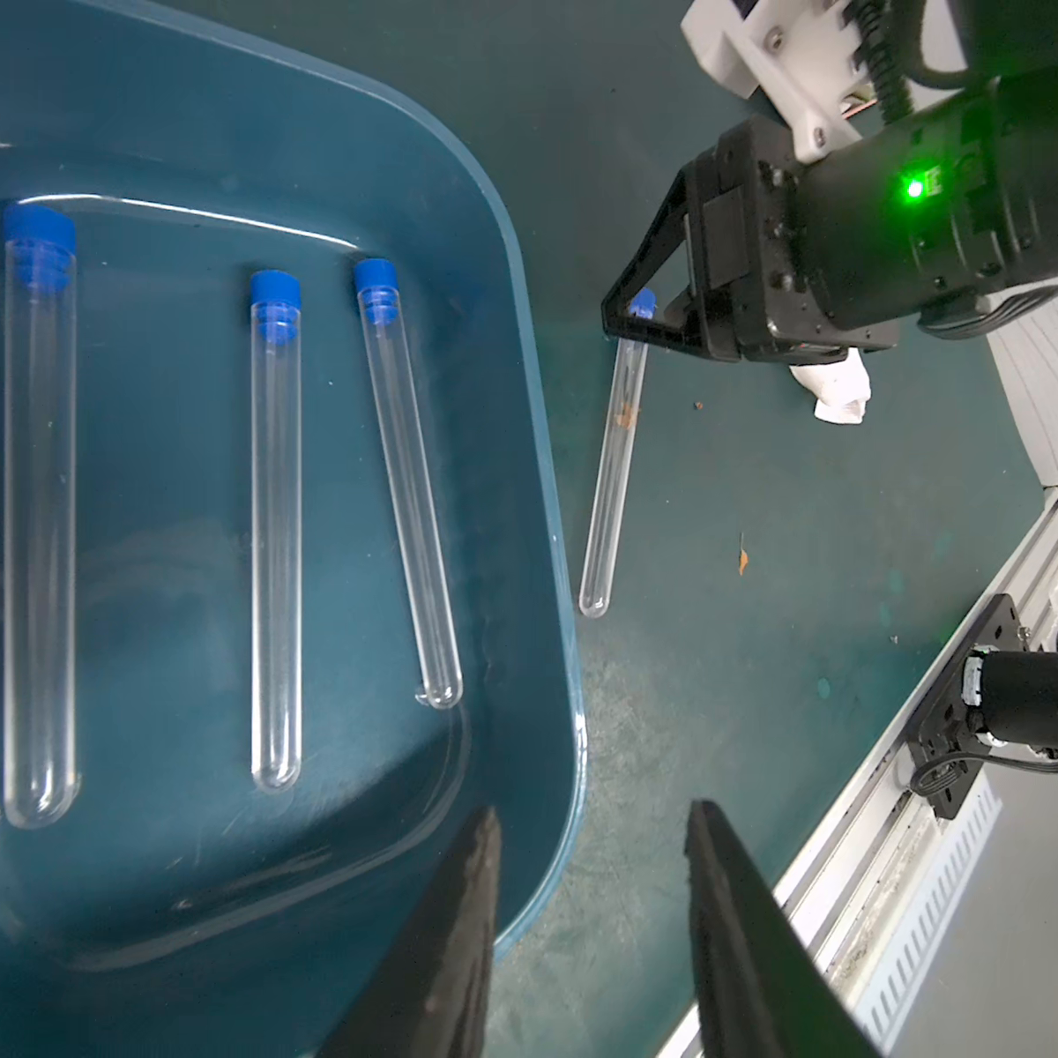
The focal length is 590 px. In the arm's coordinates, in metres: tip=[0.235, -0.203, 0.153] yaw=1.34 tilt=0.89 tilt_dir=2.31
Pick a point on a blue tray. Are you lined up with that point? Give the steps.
Blue tray: pixel (187, 923)
Going straight down, the gripper lands at: (362, 742)
Gap right in the picture ≈ -0.045 m
Gap up in the picture ≈ -0.044 m
Picture right, in the arm's axes = (cos(yaw), sin(yaw)) = (cos(1.34), sin(1.34)) = (0.229, 0.973)
Picture up, in the arm's axes = (-sin(yaw), cos(yaw)) = (-0.973, 0.229)
Move = gap right × picture right + gap up × picture up = -0.045 × (0.229, 0.973) + (-0.044) × (-0.973, 0.229) = (0.033, -0.054) m
Goal = tip + move = (0.235, -0.203) + (0.033, -0.054) = (0.268, -0.257) m
Length of the move = √(0.033² + (-0.054)²) = 0.063 m
Lined up (within 0.02 m)? 0.063 ≥ 0.02, so no
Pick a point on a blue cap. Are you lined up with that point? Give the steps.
Blue cap: pixel (276, 284)
Going straight down, the gripper lands at: (362, 742)
Gap right in the picture ≈ -0.044 m
Gap up in the picture ≈ 0.144 m
Picture right, in the arm's axes = (cos(yaw), sin(yaw)) = (cos(1.34), sin(1.34)) = (0.229, 0.973)
Picture up, in the arm's axes = (-sin(yaw), cos(yaw)) = (-0.973, 0.229)
Move = gap right × picture right + gap up × picture up = -0.044 × (0.229, 0.973) + 0.144 × (-0.973, 0.229) = (-0.150, -0.010) m
Goal = tip + move = (0.235, -0.203) + (-0.150, -0.010) = (0.085, -0.213) m
Length of the move = √((-0.150)² + (-0.010)²) = 0.150 m
Lined up (within 0.02 m)? 0.150 ≥ 0.02, so no
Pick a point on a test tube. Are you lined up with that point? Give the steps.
Test tube: pixel (376, 277)
Going straight down, the gripper lands at: (362, 742)
Gap right in the picture ≈ -0.012 m (as if seen from straight overhead; perspective puts the point's pixel right of the landing spot)
Gap up in the picture ≈ 0.157 m
Picture right, in the arm's axes = (cos(yaw), sin(yaw)) = (cos(1.34), sin(1.34)) = (0.229, 0.973)
Picture up, in the arm's axes = (-sin(yaw), cos(yaw)) = (-0.973, 0.229)
Move = gap right × picture right + gap up × picture up = -0.012 × (0.229, 0.973) + 0.157 × (-0.973, 0.229) = (-0.156, 0.024) m
Goal = tip + move = (0.235, -0.203) + (-0.156, 0.024) = (0.079, -0.179) m
Length of the move = √((-0.156)² + 0.024²) = 0.158 m
Lined up (within 0.02 m)? 0.158 ≥ 0.02, so no
